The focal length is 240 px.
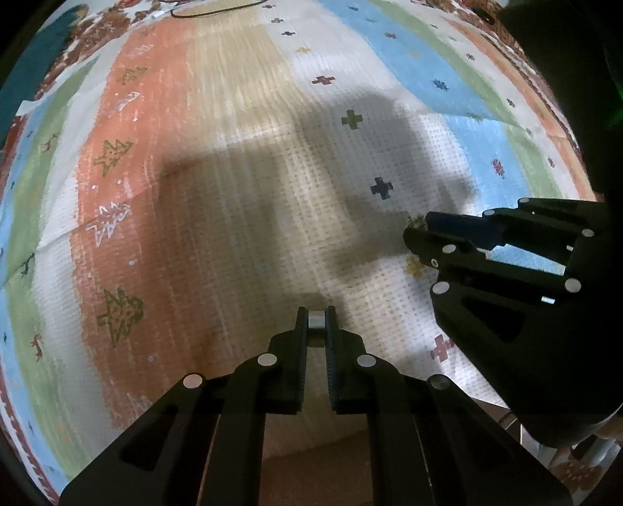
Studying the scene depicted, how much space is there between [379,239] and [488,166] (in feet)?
0.469

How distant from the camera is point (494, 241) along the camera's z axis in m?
0.103

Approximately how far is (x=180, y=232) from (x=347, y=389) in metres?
0.125

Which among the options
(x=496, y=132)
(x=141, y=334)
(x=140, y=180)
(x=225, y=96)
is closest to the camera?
(x=141, y=334)

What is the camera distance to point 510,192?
169mm

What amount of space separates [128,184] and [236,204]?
0.090 metres

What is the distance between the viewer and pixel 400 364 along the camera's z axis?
0.130 meters

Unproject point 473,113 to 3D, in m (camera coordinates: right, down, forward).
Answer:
(0.172, -0.156, 0.184)

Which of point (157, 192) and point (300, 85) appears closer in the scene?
point (157, 192)

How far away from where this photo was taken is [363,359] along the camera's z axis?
7.3 centimetres

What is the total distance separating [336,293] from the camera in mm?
133

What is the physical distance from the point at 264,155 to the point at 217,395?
0.138 meters

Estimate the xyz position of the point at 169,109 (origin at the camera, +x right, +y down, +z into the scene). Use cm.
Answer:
(-12.3, -12.4, 14.5)

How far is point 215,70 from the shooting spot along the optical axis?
159 millimetres

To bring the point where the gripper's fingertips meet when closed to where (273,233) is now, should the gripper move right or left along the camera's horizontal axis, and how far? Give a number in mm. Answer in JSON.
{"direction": "left", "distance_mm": 24}

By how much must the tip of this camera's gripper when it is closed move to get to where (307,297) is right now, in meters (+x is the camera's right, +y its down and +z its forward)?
(-0.004, -0.012, 0.001)

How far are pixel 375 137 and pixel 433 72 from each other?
0.551ft

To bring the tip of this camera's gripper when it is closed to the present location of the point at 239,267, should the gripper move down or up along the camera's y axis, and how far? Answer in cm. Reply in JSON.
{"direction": "up", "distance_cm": 2.9}

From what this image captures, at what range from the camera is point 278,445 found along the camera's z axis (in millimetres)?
109

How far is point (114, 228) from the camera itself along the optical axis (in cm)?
12.0

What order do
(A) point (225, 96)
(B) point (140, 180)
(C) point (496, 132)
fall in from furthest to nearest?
1. (C) point (496, 132)
2. (A) point (225, 96)
3. (B) point (140, 180)

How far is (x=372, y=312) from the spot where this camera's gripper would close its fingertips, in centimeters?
3.4

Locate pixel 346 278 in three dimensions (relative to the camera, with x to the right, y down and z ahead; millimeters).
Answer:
(18, 12, 136)

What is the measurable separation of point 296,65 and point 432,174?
0.155m

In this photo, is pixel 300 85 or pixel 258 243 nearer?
pixel 258 243

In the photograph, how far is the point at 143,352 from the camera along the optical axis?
107mm
